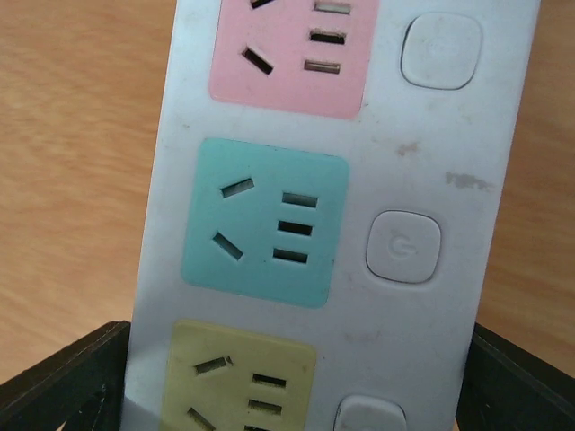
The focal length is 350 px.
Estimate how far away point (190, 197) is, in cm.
7.8
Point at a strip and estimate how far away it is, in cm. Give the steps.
Location: (395, 161)
Edge pixels: (150, 190), (492, 238)
Size in pixels = sqrt((492 - 150)^2 + (238 - 190)^2) = 345 px
Actual size ≈ 7.4 cm
Distance from the camera = focal length * actual size / size in pixels = 350 * 7.4 / 345 = 7.5 cm
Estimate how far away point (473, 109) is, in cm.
7.2
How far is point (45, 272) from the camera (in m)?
0.126
